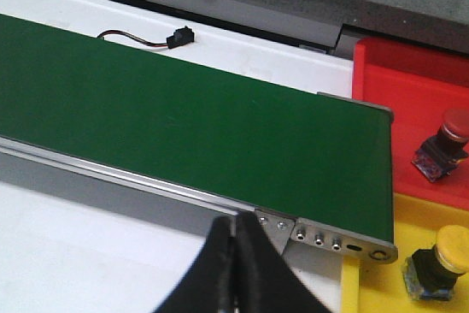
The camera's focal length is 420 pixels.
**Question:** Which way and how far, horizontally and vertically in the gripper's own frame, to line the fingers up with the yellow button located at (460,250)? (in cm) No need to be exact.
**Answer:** 17cm to the right; 12cm down

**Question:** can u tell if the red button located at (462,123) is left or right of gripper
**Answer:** right

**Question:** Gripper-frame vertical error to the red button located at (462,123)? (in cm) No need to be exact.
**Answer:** 6cm down

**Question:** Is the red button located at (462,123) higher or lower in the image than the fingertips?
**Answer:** higher

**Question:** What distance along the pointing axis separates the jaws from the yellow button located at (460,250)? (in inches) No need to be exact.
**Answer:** 7in

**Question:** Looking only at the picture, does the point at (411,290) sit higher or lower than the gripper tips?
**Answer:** lower

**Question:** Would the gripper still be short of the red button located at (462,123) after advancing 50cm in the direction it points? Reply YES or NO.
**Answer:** NO

